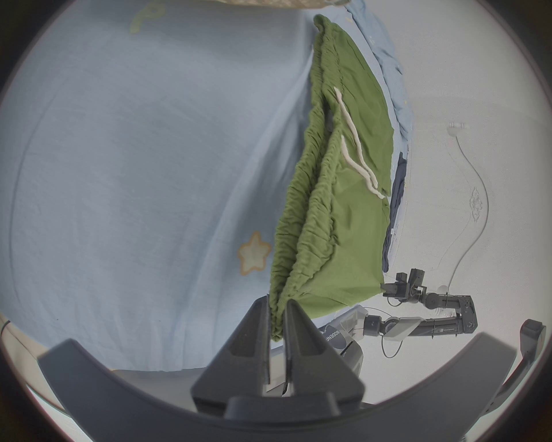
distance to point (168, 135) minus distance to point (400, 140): -54.9 centimeters.
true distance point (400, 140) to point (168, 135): 101.9 centimeters.
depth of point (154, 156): 6.3 centimeters.
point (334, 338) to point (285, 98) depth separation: 15.4 centimeters.
